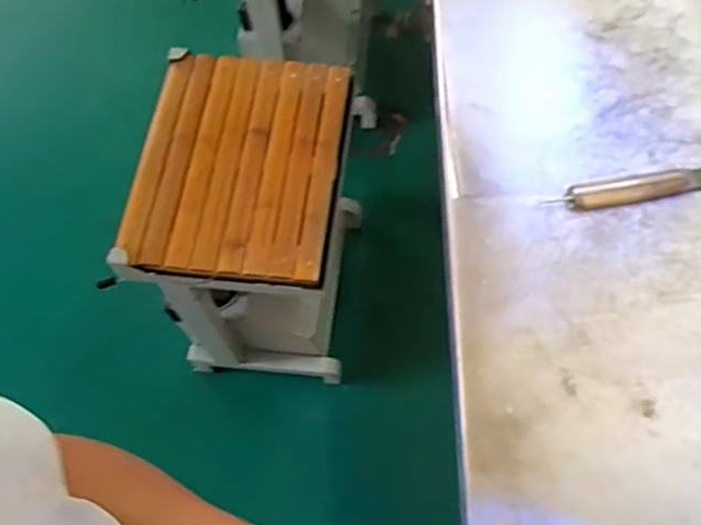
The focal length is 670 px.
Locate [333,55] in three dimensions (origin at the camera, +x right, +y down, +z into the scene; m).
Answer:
(-0.035, -0.452, 1.476)

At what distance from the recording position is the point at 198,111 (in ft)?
3.373

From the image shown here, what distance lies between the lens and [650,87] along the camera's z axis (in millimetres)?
687

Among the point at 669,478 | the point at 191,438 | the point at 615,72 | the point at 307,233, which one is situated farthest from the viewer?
the point at 191,438

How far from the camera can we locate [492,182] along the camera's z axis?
2.125 feet

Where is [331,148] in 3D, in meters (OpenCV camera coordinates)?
(-0.026, -0.169, 1.001)

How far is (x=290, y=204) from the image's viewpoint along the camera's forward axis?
0.949m

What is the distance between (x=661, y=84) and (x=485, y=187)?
0.758 ft

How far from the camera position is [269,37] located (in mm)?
1351

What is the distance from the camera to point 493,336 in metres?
0.577

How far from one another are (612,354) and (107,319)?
1.083 m

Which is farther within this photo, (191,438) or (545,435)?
(191,438)

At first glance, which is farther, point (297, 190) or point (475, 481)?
point (297, 190)

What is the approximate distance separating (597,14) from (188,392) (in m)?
1.114

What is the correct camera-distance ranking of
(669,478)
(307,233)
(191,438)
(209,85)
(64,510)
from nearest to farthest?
(64,510)
(669,478)
(307,233)
(209,85)
(191,438)

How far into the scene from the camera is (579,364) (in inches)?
22.17

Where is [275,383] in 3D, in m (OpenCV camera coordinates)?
(-0.153, 0.252, 1.388)

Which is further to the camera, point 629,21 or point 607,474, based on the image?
point 629,21

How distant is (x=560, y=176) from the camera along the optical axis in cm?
64.5

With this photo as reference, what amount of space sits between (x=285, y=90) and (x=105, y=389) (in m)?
0.850

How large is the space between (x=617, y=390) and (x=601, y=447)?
0.169ft

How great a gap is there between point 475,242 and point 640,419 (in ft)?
0.697

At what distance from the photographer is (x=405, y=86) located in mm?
1608
